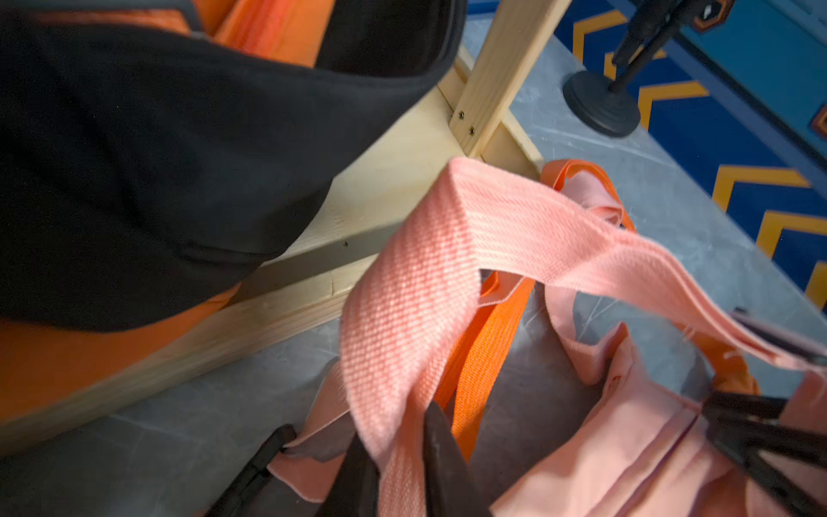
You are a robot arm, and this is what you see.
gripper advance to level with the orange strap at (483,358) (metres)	0.09
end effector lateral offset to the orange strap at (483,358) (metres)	right by 0.05
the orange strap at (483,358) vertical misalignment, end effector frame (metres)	down by 0.06
